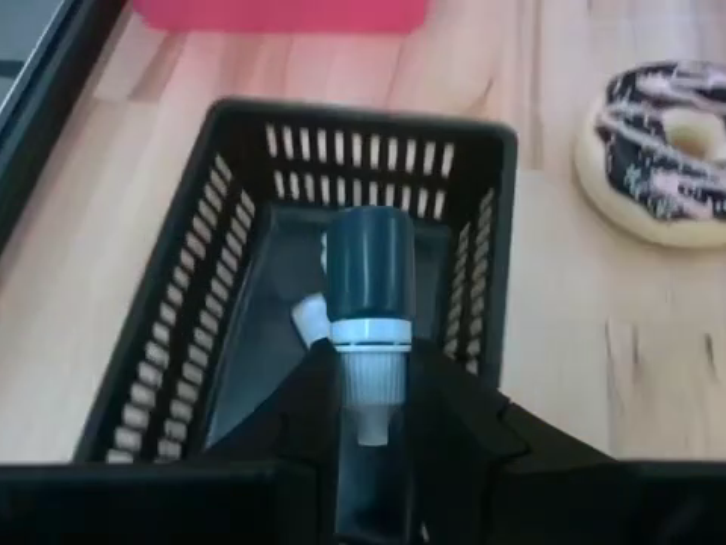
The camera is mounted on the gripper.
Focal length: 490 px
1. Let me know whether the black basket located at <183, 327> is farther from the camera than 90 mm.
yes
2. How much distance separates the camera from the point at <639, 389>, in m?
I'd say 0.188 m.
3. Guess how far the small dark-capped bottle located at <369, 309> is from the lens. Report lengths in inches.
About 3.8 in from the camera.
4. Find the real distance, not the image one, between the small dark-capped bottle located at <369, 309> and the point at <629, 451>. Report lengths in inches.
About 5.4 in apart.
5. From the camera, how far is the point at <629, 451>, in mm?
Its depth is about 179 mm.
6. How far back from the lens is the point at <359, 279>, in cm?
9.9 cm from the camera.
